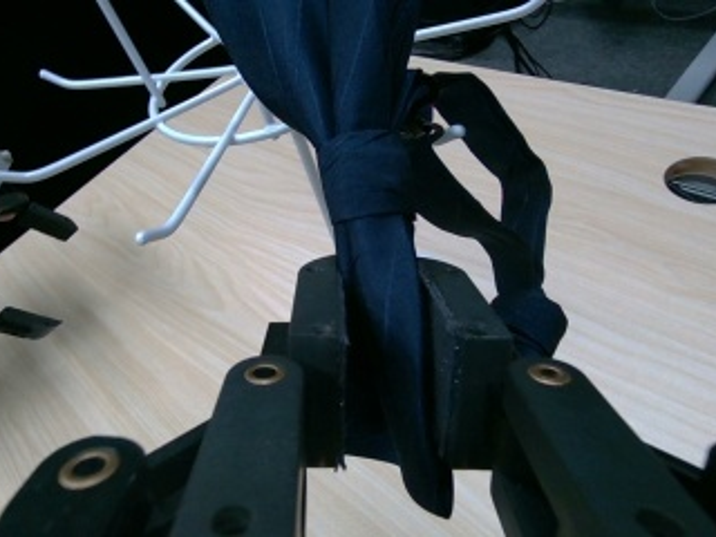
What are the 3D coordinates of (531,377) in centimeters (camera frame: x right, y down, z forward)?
(2.5, 1.6, 7.1)

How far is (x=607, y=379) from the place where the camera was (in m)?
0.29

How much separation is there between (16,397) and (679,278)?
499 mm

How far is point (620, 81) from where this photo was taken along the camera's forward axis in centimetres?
159.6

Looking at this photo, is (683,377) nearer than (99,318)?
Yes

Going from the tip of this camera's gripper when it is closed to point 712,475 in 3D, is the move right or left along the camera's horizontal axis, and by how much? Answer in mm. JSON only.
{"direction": "right", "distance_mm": 39}

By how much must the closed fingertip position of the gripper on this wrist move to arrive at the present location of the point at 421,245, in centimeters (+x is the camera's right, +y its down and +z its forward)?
(4.6, -2.5, 27.1)

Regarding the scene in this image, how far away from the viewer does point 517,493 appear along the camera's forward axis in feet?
0.23

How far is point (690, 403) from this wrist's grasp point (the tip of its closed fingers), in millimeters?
250

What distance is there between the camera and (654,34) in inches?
66.87

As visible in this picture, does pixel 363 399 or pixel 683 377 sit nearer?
pixel 363 399

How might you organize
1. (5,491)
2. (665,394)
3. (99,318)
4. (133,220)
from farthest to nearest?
1. (133,220)
2. (99,318)
3. (5,491)
4. (665,394)

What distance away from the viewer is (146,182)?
1.720ft

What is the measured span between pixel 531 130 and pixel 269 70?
39.0 centimetres

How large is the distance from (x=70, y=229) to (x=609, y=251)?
1.389 ft

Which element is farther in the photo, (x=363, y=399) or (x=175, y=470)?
(x=363, y=399)

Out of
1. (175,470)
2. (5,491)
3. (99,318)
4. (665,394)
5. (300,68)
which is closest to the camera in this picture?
(175,470)

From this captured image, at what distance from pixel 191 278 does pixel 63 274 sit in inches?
5.94

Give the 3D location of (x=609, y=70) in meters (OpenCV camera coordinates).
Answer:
(0.830, -0.655, 1.639)

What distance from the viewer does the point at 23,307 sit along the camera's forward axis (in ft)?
1.46

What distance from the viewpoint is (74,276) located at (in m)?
0.46

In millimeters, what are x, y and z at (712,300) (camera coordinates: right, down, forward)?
(216, 20, 306)

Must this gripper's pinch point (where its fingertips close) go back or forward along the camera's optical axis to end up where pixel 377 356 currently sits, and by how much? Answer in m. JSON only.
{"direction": "back", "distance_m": 0.024}

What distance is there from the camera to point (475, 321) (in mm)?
78

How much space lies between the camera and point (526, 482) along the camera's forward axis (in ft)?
0.23

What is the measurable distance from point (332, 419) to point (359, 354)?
1.8 cm

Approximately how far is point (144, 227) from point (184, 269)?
8.9 cm
